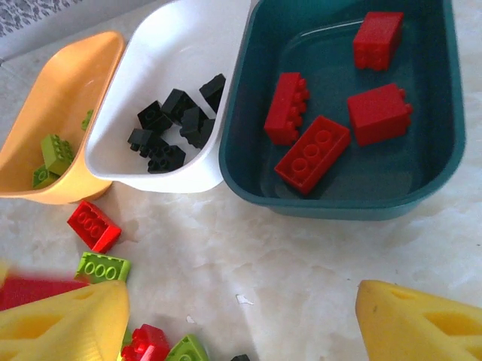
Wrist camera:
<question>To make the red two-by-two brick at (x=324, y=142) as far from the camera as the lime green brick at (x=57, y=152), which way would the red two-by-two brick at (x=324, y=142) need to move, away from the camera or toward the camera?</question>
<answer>away from the camera</answer>
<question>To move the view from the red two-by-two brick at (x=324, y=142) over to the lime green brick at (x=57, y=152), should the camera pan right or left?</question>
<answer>left</answer>
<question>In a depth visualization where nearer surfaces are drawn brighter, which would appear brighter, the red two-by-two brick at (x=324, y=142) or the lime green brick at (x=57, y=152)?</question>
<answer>the red two-by-two brick</answer>
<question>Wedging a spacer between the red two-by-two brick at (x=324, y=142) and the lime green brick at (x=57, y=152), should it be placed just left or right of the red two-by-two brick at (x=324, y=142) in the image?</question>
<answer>left</answer>
